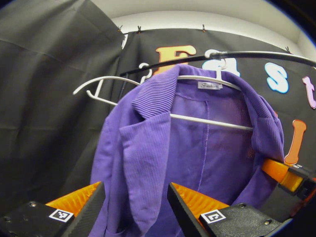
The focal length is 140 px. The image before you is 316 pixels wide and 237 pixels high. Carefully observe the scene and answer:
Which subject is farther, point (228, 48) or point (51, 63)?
point (228, 48)

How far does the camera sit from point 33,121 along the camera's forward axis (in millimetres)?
377

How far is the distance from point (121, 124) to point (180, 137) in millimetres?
120

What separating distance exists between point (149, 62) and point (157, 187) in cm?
85.0

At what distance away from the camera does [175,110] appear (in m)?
0.257

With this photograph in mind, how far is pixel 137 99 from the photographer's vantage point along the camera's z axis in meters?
0.221

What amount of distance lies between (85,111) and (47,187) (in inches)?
21.64

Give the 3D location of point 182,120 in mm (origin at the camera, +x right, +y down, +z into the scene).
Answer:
(48, 3, 257)

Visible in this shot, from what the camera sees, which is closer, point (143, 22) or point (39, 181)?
point (39, 181)

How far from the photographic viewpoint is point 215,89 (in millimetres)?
254

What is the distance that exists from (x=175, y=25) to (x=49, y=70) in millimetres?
1095

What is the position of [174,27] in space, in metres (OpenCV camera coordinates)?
(0.189, -0.918, 0.927)

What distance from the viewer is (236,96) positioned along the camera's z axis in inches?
9.63

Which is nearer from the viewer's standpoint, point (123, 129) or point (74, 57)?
point (123, 129)

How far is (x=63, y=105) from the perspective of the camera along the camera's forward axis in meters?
0.532

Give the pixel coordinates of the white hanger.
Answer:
[206,121]

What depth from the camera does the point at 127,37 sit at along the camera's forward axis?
95.6 cm

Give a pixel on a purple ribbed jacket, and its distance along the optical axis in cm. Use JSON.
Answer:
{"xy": [164, 146], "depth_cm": 19.6}

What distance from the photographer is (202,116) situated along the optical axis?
0.837 feet
